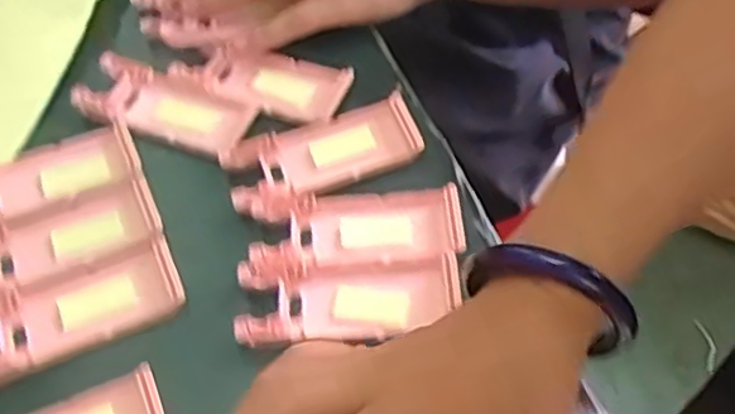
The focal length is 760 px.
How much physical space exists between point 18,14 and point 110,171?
153mm

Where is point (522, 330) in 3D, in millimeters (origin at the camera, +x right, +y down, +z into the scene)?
(56, 45, 277)

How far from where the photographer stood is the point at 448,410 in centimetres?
25.7

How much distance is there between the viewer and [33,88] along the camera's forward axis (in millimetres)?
488

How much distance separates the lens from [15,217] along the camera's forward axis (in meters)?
0.393

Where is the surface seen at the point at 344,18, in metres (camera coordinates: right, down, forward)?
(-0.014, -0.113, 0.454)

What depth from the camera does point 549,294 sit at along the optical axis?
0.284 m

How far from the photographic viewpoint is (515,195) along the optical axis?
706mm

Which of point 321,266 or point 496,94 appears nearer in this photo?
point 321,266

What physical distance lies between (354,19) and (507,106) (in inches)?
8.21

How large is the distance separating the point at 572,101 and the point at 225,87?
1.130 feet

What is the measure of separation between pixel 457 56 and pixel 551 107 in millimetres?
102

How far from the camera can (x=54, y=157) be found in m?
0.417

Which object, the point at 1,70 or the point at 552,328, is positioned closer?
the point at 552,328

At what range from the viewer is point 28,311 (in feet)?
1.195

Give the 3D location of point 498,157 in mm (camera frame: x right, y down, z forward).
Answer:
(113, -43, 655)

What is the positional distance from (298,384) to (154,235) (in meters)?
0.151

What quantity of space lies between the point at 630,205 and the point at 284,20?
239 mm

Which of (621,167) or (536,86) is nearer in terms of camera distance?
(621,167)

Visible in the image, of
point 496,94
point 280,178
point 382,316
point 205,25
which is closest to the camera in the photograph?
point 382,316

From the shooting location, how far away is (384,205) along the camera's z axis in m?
0.397

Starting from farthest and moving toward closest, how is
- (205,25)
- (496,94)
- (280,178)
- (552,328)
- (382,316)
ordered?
1. (496,94)
2. (205,25)
3. (280,178)
4. (382,316)
5. (552,328)

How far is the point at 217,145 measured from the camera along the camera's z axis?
42.8 cm
